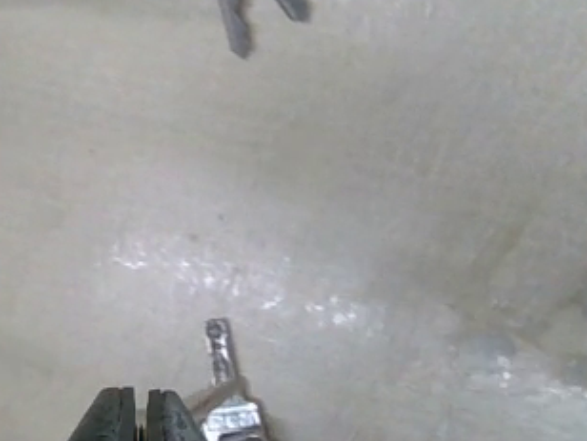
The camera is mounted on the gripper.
Operator: Farther one, the spot at <84, 321> or the spot at <561, 178>?
Robot: The spot at <84, 321>
Operator: Estimate depth: the spot at <229, 149>.
Robot: 9.1 inches
Operator: How do the spot at <515, 0> and the spot at <94, 79> compare, which is closer to the camera?
Robot: The spot at <515, 0>
Operator: Tell me the distance from the viewpoint to the spot at <302, 60>.
Robot: 8.6 inches
